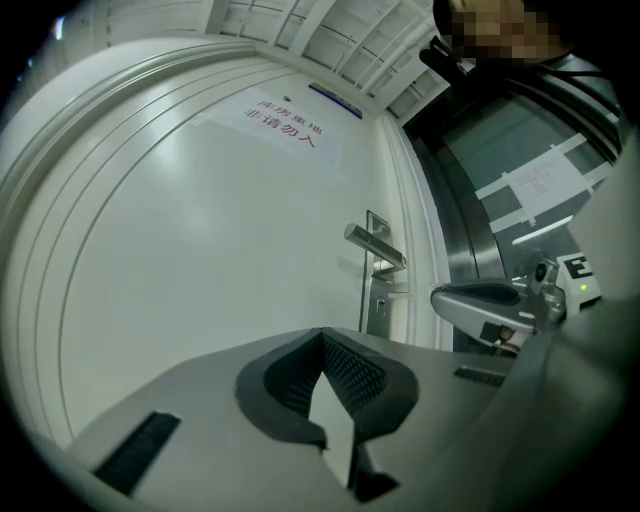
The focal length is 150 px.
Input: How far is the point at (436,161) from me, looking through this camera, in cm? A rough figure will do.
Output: 63 centimeters
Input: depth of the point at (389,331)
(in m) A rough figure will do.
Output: 0.25 meters
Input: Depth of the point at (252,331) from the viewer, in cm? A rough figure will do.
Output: 16 centimeters
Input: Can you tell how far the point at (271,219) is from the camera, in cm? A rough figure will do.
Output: 21 centimeters
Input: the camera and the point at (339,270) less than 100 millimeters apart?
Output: no
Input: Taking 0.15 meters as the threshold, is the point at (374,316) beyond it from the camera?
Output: yes
